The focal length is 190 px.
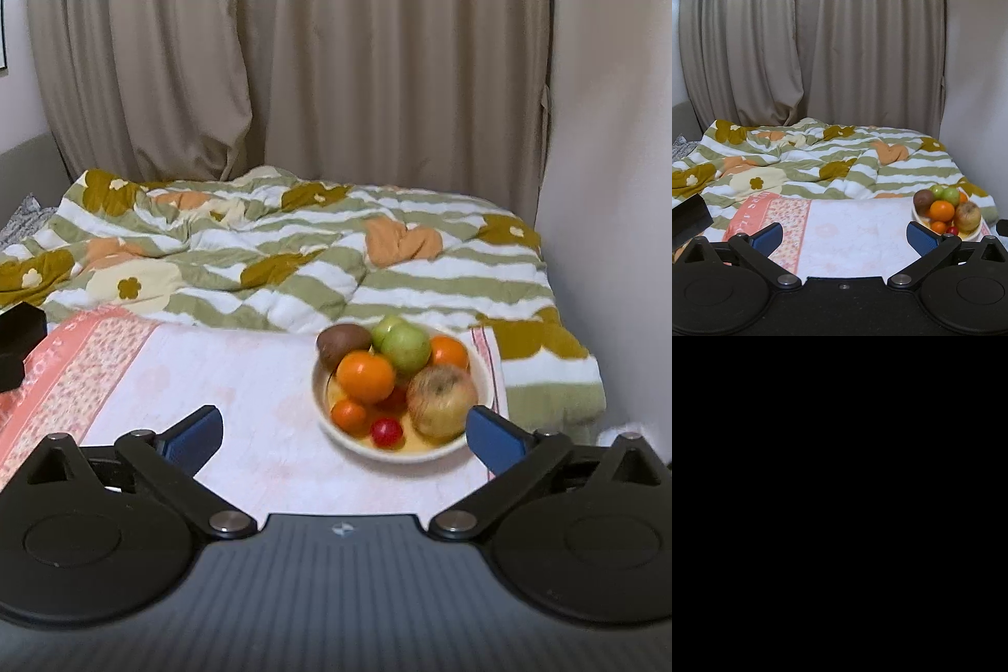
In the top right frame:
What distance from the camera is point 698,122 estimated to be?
4.567ft

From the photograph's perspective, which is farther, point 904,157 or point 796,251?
point 904,157

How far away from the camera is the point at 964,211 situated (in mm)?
376

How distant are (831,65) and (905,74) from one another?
0.574 metres

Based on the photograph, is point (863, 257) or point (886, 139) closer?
point (863, 257)

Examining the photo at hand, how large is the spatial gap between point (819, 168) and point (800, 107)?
0.735 m

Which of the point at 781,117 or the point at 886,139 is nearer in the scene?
the point at 886,139

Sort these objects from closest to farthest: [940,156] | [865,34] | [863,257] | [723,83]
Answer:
1. [863,257]
2. [940,156]
3. [865,34]
4. [723,83]

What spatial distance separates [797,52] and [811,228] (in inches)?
51.43

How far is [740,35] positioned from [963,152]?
180.1cm

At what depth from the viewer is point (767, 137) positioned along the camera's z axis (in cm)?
116.2

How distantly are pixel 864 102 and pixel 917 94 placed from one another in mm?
457

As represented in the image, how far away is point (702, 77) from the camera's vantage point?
1189 millimetres

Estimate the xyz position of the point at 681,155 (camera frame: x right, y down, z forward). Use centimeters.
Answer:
(-109.3, -10.8, 100.0)

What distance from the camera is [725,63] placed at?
1.174 m

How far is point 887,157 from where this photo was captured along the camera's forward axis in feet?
3.361

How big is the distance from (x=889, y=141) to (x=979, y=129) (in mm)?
597

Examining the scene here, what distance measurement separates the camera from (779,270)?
0.065 metres

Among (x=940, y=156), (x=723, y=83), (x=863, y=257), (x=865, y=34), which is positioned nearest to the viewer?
(x=863, y=257)

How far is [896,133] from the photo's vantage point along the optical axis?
1.350 metres

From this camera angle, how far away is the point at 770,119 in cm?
142.8

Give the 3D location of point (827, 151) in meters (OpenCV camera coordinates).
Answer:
(-0.070, -0.096, 1.107)

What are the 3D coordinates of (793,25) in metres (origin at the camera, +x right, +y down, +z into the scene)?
(-0.327, -0.999, 1.054)
